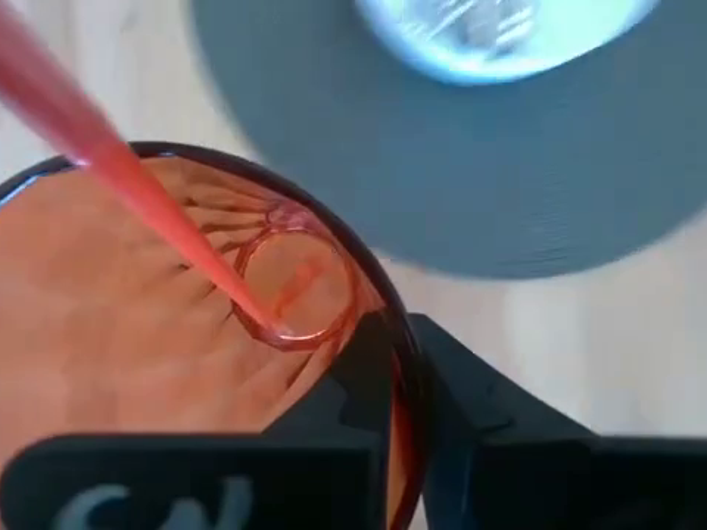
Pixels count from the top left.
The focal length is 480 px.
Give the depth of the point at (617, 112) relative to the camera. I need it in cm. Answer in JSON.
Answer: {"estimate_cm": 29.6}
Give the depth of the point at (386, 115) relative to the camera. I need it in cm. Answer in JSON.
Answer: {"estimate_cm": 30.7}
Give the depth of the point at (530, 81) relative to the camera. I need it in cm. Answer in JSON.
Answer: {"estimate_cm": 30.0}
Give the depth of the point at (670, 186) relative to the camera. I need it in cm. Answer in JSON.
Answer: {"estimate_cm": 29.1}
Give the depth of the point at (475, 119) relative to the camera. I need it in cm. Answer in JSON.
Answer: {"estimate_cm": 30.2}
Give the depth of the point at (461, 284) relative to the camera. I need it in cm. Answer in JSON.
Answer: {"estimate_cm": 29.8}
